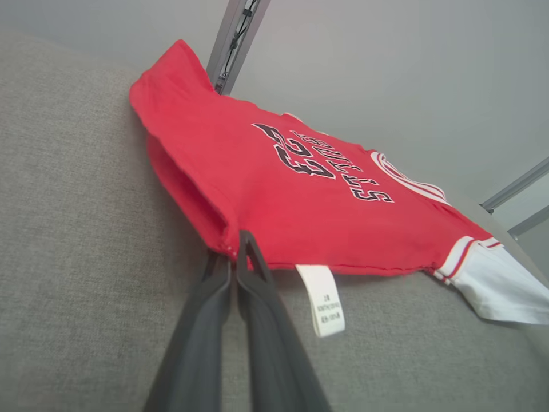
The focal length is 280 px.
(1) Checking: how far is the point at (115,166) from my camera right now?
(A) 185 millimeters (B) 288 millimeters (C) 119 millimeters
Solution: (A)
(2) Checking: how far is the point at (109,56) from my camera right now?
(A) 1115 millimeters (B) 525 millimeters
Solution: (B)
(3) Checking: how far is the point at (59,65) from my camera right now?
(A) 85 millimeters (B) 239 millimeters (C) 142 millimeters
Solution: (B)
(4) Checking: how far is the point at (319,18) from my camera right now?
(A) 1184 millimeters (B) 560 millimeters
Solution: (B)
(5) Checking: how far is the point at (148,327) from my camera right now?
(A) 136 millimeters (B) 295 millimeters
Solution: (A)
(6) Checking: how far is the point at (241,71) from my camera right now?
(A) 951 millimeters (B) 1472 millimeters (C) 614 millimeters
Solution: (C)
